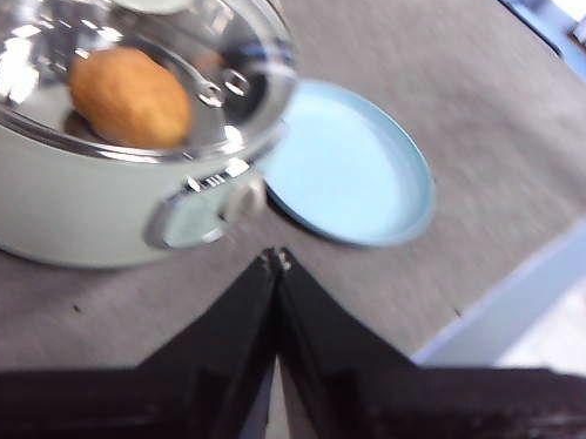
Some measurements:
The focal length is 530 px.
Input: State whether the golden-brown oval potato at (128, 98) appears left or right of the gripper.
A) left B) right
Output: A
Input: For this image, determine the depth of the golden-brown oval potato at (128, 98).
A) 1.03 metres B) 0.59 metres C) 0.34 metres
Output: C
